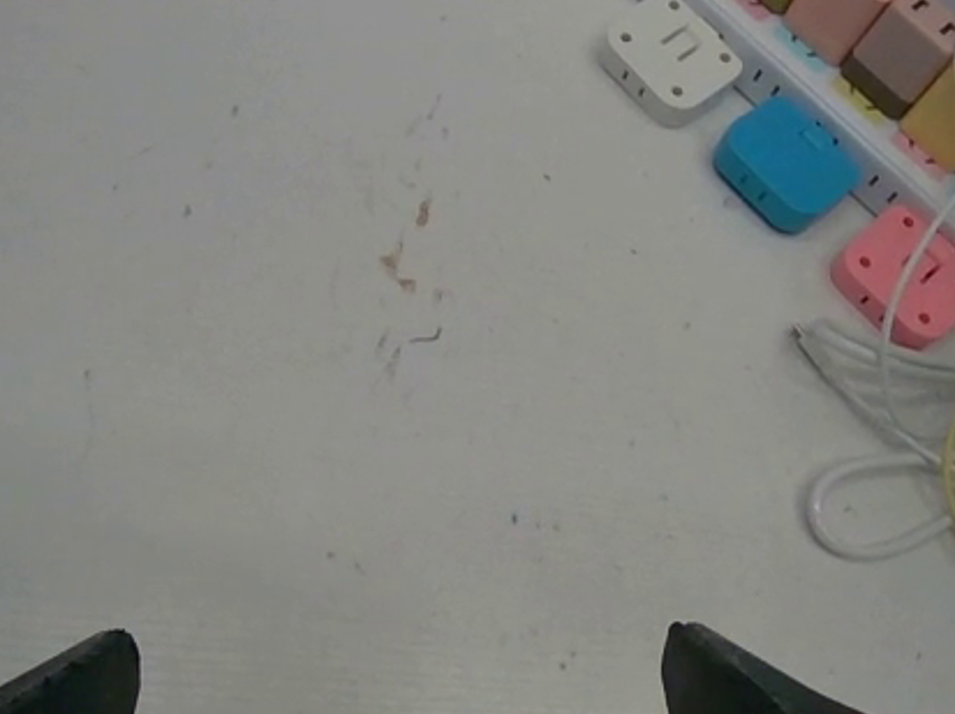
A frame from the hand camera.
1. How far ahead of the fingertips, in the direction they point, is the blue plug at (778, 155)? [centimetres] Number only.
34.6
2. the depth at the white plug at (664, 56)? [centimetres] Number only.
46.8
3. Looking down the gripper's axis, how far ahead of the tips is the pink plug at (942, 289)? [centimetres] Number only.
28.9
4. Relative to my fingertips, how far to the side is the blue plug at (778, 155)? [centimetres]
17.5 to the right
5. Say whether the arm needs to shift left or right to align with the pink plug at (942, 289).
right
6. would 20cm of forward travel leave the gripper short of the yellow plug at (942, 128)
Yes
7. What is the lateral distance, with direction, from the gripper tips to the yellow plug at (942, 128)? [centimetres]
25.7 to the right
